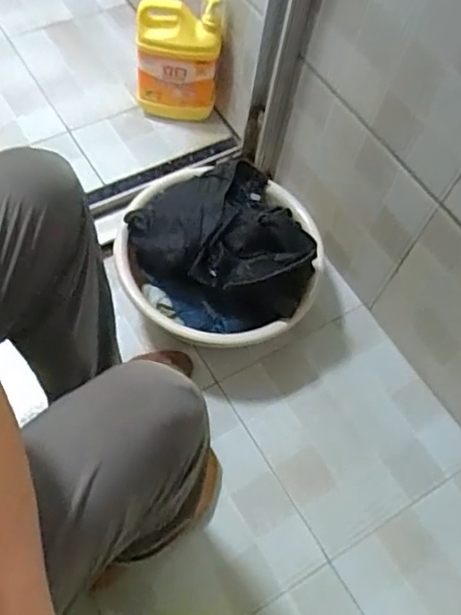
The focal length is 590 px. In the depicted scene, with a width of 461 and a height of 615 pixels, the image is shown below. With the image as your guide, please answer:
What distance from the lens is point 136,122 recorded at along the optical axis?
1.142 metres

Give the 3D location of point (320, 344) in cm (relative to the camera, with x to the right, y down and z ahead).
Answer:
(14.0, 5.8, 92.6)

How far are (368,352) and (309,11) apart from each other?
1.687 feet

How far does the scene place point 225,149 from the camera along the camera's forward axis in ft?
3.568

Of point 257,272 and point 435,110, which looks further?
point 257,272

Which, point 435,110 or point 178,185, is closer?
point 435,110

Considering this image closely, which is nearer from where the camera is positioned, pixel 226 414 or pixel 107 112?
pixel 226 414

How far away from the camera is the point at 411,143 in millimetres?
776

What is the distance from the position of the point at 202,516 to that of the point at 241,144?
2.107 feet

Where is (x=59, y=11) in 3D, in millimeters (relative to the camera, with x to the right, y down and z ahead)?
(-383, -663, 1297)

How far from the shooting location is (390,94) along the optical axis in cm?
77.7

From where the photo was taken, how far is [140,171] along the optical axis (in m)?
1.083

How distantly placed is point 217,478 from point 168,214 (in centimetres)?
39.7

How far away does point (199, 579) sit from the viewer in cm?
79.2

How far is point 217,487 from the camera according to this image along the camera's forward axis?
855 millimetres

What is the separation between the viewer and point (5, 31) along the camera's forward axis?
1257 mm

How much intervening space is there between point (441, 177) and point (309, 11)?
0.932 ft

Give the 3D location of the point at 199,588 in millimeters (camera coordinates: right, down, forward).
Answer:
(-42, 376, 785)

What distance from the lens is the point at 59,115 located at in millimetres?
1121

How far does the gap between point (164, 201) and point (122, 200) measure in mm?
125

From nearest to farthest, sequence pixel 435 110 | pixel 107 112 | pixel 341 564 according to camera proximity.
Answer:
pixel 435 110, pixel 341 564, pixel 107 112

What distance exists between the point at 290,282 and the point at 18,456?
21.16 inches

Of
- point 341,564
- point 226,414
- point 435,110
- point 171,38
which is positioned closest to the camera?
point 435,110
